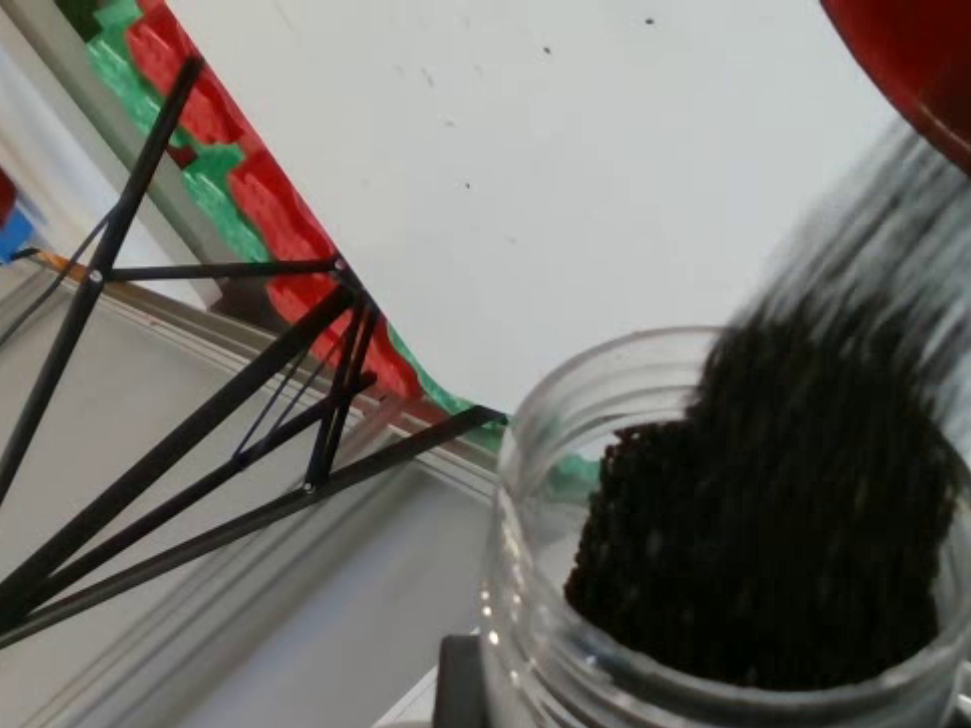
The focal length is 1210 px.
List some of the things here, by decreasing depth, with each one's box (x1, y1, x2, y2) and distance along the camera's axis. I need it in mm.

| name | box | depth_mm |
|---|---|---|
| red egg carton | [267, 275, 423, 399] | 1275 |
| green egg carton | [183, 144, 271, 263] | 1207 |
| green egg carton | [86, 2, 197, 148] | 1144 |
| red egg carton | [229, 150, 335, 261] | 1079 |
| red egg carton | [126, 2, 257, 144] | 1007 |

